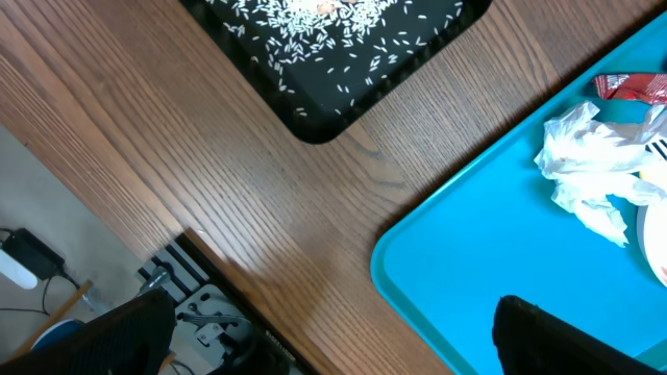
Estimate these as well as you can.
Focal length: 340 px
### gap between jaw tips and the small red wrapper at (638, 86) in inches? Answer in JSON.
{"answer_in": 13.1}

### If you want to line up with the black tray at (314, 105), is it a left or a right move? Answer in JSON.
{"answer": "left"}

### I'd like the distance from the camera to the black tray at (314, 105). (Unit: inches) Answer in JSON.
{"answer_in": 11.9}

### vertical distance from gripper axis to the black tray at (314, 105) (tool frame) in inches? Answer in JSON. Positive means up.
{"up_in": 0.2}

